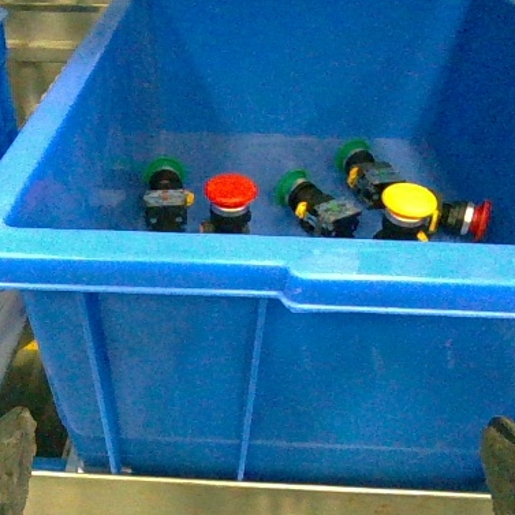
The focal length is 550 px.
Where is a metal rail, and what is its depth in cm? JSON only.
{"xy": [119, 514], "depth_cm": 28.7}
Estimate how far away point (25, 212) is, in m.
0.215
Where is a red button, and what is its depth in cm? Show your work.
Pixel: (228, 191)
Edge pixels: (204, 191), (257, 191)
Span in the image = 257 - 204 = 53 px
True span ≈ 4.0 cm
Depth = focal length · true span / span in the image = 550 · 4.0 / 53 = 41.5 cm
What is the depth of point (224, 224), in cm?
41.5
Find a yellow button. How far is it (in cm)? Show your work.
Pixel: (409, 200)
Edge pixels: (383, 201), (436, 201)
Span in the image = 436 - 383 = 53 px
True span ≈ 4.0 cm
Depth = focal length · true span / span in the image = 550 · 4.0 / 53 = 41.5 cm
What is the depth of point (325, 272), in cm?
17.5
